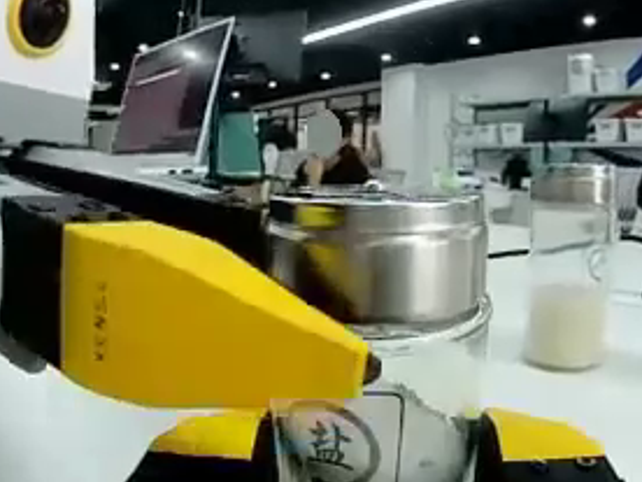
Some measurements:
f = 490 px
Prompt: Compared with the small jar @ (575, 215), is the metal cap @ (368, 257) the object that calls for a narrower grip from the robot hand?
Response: Yes.

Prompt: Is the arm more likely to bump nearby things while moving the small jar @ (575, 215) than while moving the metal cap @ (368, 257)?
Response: Yes.

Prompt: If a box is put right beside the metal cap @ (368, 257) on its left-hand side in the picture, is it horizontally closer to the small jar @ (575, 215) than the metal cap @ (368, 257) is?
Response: No.

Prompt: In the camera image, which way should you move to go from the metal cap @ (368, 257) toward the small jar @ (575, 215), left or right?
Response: Right.

